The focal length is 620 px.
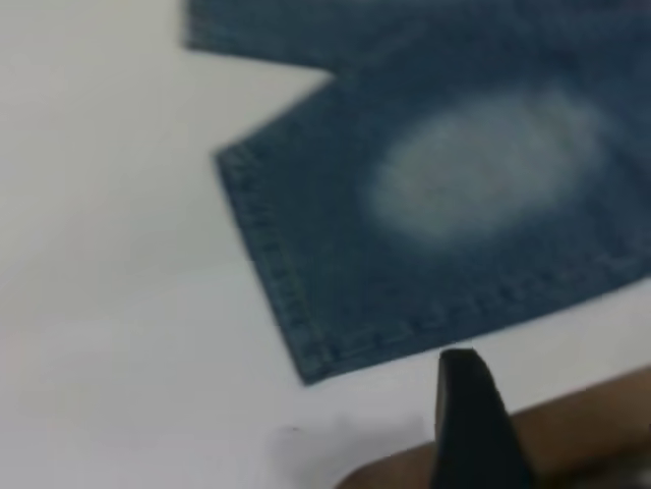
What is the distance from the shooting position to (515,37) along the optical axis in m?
0.426

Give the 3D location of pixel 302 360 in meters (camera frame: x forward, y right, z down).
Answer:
(0.371, -0.018, 0.065)

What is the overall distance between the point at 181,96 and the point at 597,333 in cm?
32.2

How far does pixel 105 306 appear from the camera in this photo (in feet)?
1.333

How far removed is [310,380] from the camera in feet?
1.204

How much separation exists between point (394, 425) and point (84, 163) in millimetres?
282

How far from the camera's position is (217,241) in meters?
0.412

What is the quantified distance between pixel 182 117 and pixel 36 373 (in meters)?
0.198

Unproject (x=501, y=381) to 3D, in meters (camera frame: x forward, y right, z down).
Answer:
(0.359, 0.097, 0.074)

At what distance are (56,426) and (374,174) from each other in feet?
0.822

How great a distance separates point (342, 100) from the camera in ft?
1.416

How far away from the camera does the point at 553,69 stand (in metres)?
0.415

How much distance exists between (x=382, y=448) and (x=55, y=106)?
0.343m

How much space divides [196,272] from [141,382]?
7.6 centimetres

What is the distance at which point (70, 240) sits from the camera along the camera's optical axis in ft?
1.402

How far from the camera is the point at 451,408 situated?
101 millimetres

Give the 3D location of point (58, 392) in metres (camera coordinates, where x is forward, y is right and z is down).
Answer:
(0.389, -0.169, 0.087)

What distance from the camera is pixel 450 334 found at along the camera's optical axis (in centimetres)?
36.9
